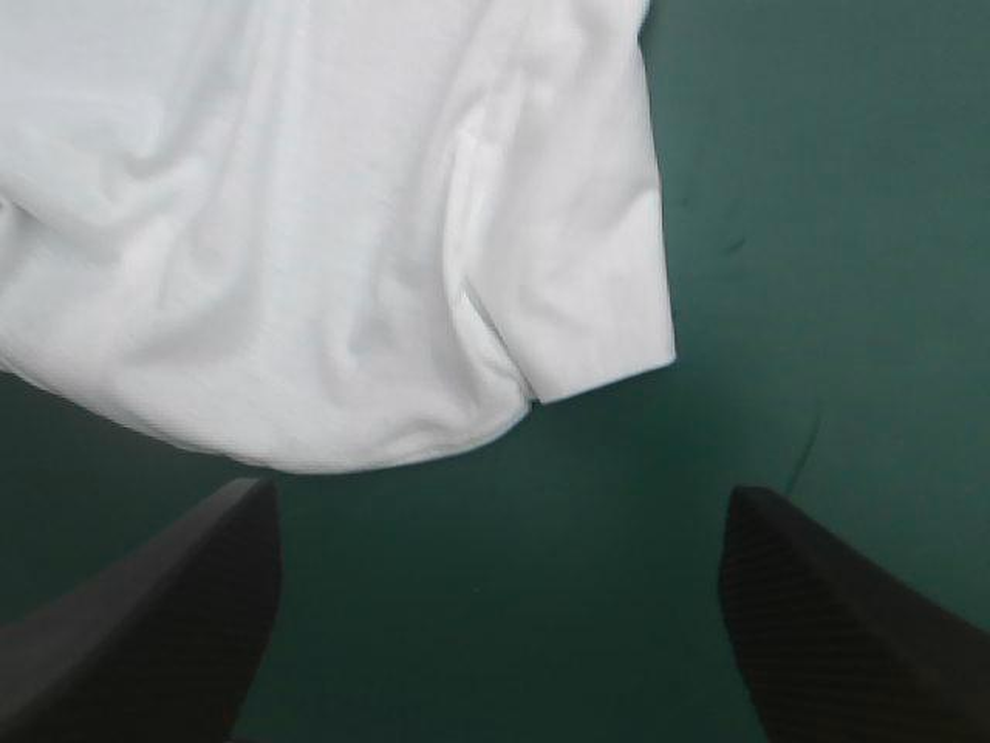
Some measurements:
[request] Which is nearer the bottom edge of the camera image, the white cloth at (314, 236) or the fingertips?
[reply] the fingertips
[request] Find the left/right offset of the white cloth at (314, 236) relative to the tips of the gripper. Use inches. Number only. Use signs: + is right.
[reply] -2.6
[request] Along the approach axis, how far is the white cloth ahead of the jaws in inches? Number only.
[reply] 6.7
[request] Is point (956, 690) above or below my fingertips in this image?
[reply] below
